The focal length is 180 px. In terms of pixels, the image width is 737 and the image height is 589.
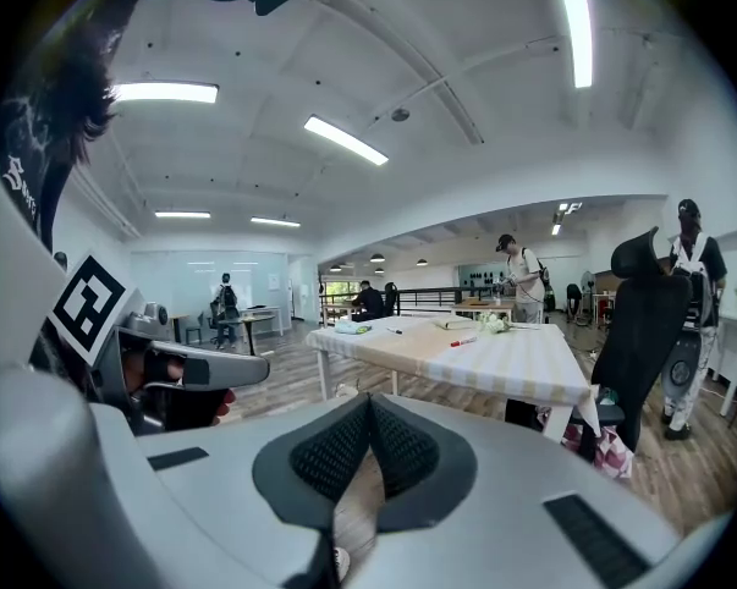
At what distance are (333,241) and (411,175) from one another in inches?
119.05

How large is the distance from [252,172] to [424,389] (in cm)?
518.4

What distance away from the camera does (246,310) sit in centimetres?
438.9

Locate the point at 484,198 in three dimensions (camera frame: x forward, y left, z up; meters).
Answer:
(2.524, -1.859, 1.572)

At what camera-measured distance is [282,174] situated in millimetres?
3661

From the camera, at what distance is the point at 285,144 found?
2811 mm

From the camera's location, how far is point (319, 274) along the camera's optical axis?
5816mm

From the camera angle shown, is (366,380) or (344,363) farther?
(344,363)

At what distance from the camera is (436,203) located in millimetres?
3148

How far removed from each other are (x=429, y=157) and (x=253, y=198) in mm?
4377

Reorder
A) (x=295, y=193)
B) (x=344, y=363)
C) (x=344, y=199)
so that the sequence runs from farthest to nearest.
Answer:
(x=344, y=199) → (x=295, y=193) → (x=344, y=363)

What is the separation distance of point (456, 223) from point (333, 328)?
9.917ft

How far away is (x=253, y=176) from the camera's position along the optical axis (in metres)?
3.527

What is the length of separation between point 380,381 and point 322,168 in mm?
4313

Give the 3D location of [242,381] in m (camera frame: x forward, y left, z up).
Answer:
(0.129, 0.107, -0.072)

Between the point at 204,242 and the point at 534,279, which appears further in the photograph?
the point at 204,242

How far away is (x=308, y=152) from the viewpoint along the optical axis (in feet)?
10.220

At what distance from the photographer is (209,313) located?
4030 millimetres

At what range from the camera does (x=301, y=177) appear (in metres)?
3.898

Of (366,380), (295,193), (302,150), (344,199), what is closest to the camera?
(366,380)

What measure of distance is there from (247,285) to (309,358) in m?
3.388

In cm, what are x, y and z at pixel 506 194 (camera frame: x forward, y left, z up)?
(226.4, -210.1, 155.7)
